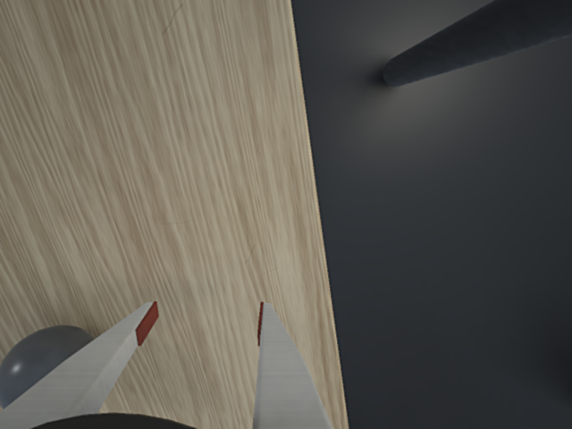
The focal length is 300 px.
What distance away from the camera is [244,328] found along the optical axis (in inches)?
9.05

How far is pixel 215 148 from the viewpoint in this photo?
190mm

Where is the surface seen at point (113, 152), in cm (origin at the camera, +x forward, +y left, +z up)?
(19.0, 10.9, 3.9)

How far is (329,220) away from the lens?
3.664 feet

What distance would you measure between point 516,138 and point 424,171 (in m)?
0.33

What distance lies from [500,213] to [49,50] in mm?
1331

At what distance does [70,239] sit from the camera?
0.676ft

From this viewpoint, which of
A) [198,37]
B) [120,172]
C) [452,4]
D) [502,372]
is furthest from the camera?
[502,372]

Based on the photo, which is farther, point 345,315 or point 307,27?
point 345,315

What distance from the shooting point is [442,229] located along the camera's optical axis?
1.14 metres

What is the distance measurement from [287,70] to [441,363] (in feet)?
4.98

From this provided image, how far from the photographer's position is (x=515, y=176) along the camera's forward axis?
42.52 inches

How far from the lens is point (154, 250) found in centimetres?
21.0

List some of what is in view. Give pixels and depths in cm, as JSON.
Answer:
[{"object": "ball", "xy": [37, 358], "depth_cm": 18.2}]

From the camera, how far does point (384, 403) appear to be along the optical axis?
1.38m

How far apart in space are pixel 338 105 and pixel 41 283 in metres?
0.95

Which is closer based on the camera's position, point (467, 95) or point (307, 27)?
point (307, 27)

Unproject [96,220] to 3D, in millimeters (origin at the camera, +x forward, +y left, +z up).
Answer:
(202, 127, -4)
